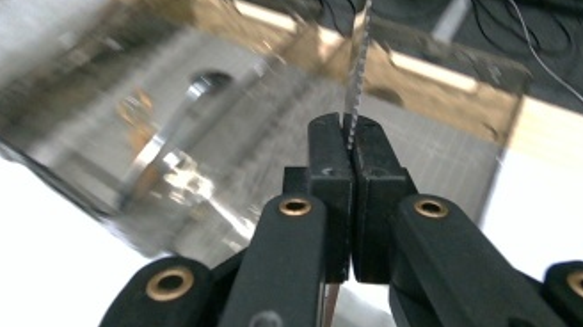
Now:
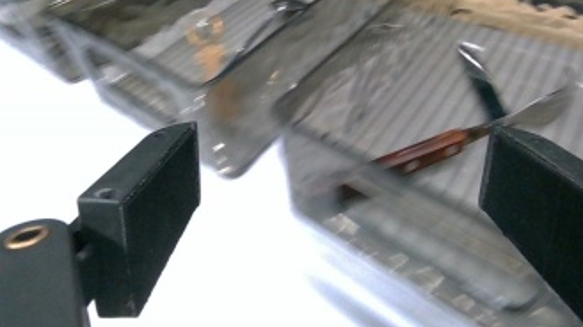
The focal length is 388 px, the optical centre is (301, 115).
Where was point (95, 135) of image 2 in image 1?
[39, 219]
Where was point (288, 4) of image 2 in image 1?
[211, 75]
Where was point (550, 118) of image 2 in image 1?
hidden
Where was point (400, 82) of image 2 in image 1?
[299, 158]
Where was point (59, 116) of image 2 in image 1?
[6, 199]
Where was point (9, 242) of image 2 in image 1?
on the gripper
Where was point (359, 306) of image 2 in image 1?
out of view
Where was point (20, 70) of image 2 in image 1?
out of view
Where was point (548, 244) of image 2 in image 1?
on the gripper
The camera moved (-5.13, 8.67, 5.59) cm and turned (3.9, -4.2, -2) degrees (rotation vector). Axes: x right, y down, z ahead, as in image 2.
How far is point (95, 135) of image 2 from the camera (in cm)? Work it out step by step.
In image 1: (39, 219)
Lens distortion: small
Corrected for the turn = (39, 219) rotated by (-3.9, 4.2, 2) degrees = (70, 234)
Parallax in y = 234 − 135 = 99 px
Pixels from centre = 234 − 115 = 119 px
Depth = (focal length × move down − pixels from centre × move ahead) / parallax = (388 × 8.67 − 119 × 5.59) / 99 = (3363.96 − 665.21) / 99 = 2698.75 / 99 = 27.3 cm
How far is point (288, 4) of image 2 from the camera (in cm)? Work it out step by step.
In image 1: (211, 75)
Lens distortion: small
Corrected for the turn = (211, 75) rotated by (-3.9, 4.2, 2) degrees = (242, 99)
Parallax in y = 99 − 4 = 95 px
Pixels from centre = 99 − 115 = -16 px
Depth = (focal length × move down − pixels from centre × move ahead) / parallax = (388 × 8.67 − (-16) × 5.59) / 95 = (3363.96 − (-89.44)) / 95 = 3453.4 / 95 = 36.4 cm
